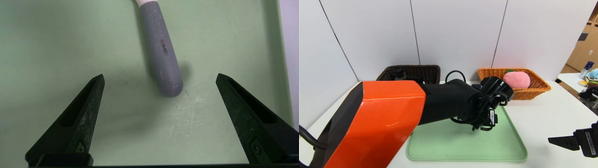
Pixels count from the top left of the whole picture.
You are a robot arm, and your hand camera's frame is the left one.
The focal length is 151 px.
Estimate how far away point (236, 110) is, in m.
0.093
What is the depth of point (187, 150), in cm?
16.2
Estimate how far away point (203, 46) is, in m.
0.152
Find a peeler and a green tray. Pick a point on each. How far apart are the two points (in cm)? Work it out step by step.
Peeler: at (161, 51), depth: about 12.8 cm
Green tray: at (58, 46), depth: about 13.4 cm
Offset in the image plane: about 9.1 cm
Depth offset = 13.4 - 12.8 = 0.6 cm
Distance = sqrt(offset in the image plane^2 + depth offset^2) = sqrt(9.1^2 + 0.6^2) = 9.1 cm
